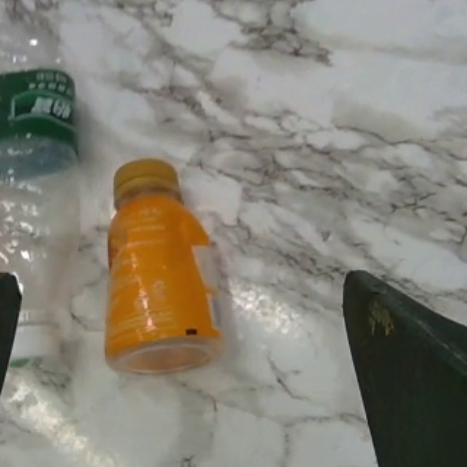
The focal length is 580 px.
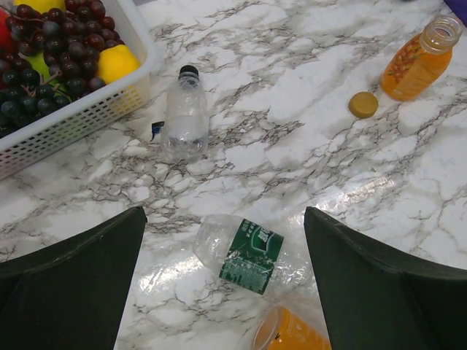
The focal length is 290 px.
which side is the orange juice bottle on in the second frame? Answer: Right
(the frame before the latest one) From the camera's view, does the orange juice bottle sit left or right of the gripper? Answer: Left
